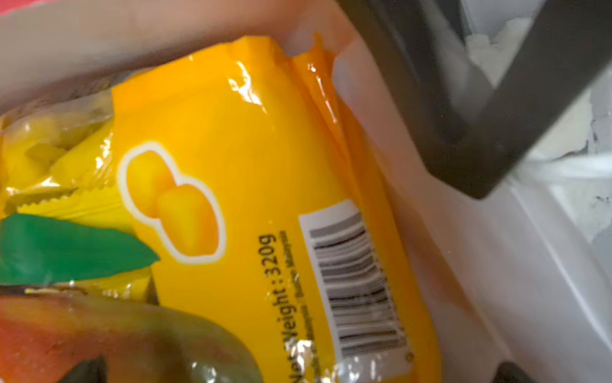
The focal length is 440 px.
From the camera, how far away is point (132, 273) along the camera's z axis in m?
0.120

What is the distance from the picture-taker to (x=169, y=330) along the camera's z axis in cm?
12.0

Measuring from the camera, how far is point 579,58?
2.08 inches

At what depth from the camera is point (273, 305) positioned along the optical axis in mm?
117

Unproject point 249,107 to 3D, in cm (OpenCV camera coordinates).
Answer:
(-1.5, -2.1, 11.3)

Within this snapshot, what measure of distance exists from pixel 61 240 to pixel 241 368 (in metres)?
0.058

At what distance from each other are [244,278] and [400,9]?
73 millimetres

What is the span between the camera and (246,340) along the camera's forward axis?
11.9 cm

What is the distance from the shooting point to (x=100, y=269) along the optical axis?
120 mm

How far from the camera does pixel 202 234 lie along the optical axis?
0.381 feet

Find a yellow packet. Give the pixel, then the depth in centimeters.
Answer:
(277, 157), 11.4 centimeters

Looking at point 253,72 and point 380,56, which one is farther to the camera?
point 253,72

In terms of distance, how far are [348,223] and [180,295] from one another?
4.8 cm

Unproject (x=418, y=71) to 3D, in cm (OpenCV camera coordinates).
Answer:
(2.2, -2.2, 8.2)

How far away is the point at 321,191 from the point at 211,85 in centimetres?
4.0

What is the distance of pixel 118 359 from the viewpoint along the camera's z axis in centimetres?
12.1

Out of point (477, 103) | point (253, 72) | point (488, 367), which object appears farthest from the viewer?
point (488, 367)
